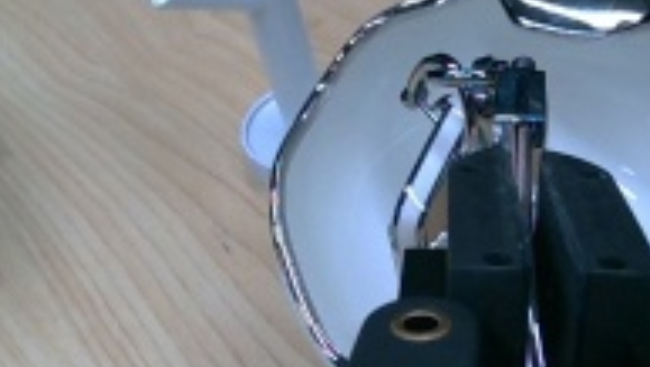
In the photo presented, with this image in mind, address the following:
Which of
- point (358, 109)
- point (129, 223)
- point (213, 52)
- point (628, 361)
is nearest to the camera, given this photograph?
point (628, 361)

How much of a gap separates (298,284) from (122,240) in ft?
0.495

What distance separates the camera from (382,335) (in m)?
0.072

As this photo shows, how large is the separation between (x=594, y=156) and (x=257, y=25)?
0.130 metres

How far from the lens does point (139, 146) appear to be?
1.167ft

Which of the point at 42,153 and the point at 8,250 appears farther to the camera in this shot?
the point at 42,153

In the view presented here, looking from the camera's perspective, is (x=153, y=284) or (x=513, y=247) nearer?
(x=513, y=247)

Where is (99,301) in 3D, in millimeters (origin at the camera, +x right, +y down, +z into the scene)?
(-84, 45, 299)

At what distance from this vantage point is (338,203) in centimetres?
22.1

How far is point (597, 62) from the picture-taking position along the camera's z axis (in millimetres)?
205

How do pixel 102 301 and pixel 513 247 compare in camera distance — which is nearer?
pixel 513 247

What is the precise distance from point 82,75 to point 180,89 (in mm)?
58

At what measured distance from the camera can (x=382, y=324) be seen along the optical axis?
7.4cm

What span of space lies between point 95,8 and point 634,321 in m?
0.417

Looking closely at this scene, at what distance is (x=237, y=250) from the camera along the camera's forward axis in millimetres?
300

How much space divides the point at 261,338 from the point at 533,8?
0.510ft

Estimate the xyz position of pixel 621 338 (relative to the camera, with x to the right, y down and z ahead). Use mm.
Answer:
(32, 17, 75)

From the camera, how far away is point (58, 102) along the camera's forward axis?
15.37 inches

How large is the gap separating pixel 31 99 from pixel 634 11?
31.6 centimetres

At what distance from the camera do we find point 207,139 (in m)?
0.348

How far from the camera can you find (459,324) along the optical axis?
72 millimetres

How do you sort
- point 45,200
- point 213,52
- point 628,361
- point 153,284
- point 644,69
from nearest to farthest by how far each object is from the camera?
point 628,361
point 644,69
point 153,284
point 45,200
point 213,52

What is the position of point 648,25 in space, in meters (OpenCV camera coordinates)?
(0.078, -0.039, 0.167)
